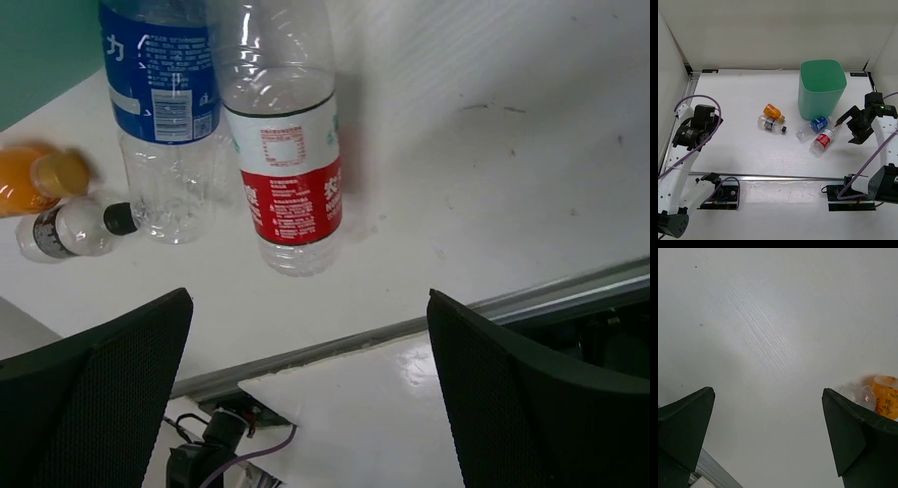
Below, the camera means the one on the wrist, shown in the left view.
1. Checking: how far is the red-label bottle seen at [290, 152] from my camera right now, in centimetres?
21.2
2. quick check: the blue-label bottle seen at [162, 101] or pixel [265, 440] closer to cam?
blue-label bottle seen at [162, 101]
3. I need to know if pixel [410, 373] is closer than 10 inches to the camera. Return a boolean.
False
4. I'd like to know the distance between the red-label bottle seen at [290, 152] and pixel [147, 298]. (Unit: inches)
15.9
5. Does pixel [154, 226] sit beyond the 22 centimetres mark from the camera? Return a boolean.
True
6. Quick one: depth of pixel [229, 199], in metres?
0.343
